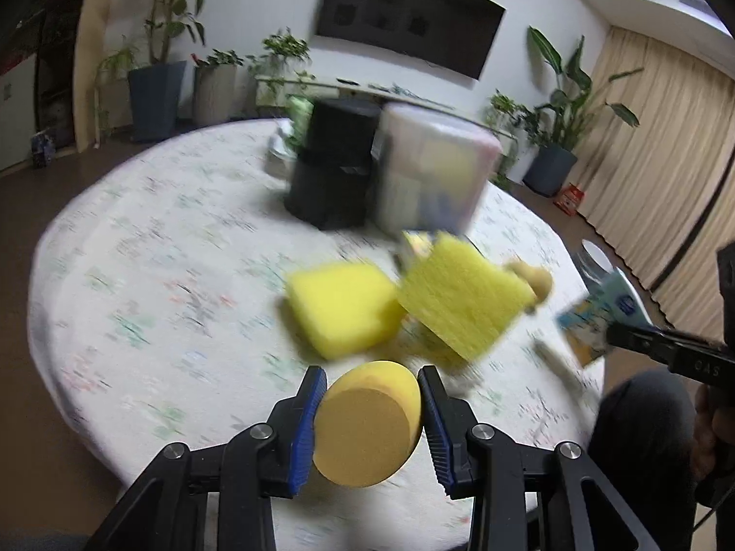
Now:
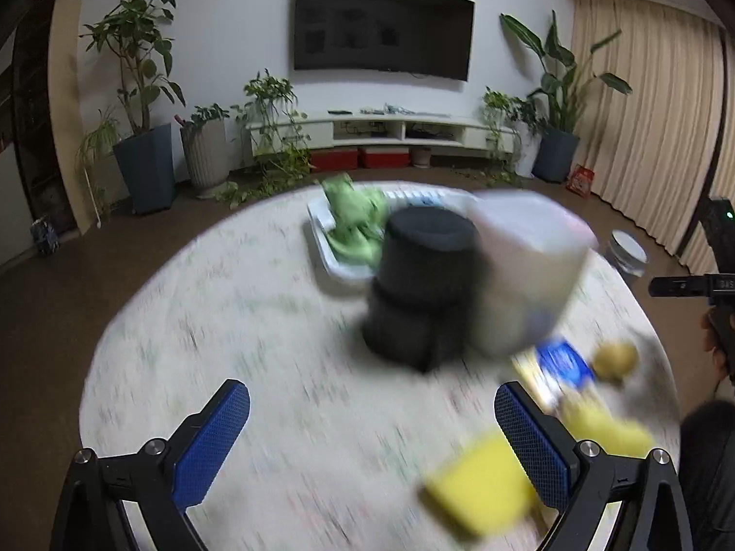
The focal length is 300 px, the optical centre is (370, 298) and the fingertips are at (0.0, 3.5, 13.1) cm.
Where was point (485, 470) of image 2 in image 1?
[342, 281]
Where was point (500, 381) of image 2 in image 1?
[392, 254]
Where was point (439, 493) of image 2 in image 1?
[292, 294]
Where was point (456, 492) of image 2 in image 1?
[305, 289]
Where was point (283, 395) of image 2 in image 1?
[203, 220]
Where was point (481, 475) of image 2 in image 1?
[336, 283]
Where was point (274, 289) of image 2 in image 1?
[229, 166]
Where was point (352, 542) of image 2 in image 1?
[204, 323]
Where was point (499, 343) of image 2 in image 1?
[395, 218]
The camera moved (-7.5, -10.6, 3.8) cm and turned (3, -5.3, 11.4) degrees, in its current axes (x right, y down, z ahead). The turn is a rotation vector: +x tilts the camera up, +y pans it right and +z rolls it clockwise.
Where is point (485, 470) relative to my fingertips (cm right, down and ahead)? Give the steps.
Same point in image 1: (342, 281)
Lens distortion: too large to triangulate
Depth by eye: about 15.5 cm
Right of the camera: about 7.2 cm
Down from the camera: about 10.8 cm
Offset = (right, down, depth) - fingertips = (7.2, 10.8, 15.5) - (0.0, 3.5, 13.1) = (7.2, 7.3, 2.4) cm
Would closing now pinch that exact spot? no
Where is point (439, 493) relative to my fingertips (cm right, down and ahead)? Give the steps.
Same point in image 1: (292, 294)
Lens distortion: too large to triangulate
Depth by eye: about 15.0 cm
Right of the camera: about 4.2 cm
Down from the camera: about 11.8 cm
Offset = (right, down, depth) - fingertips = (4.2, 11.8, 15.0) - (0.0, 3.5, 13.1) = (4.2, 8.3, 1.9) cm
Would closing now pinch that exact spot? no
